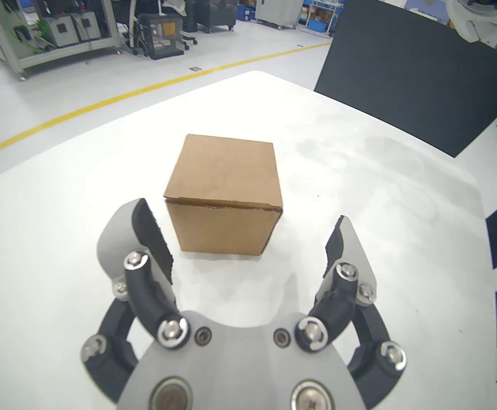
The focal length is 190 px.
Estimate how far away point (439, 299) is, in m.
0.185
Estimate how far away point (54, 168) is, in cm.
23.6
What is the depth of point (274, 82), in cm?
47.5
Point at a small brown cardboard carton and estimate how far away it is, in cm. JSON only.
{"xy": [223, 194], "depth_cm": 13.0}
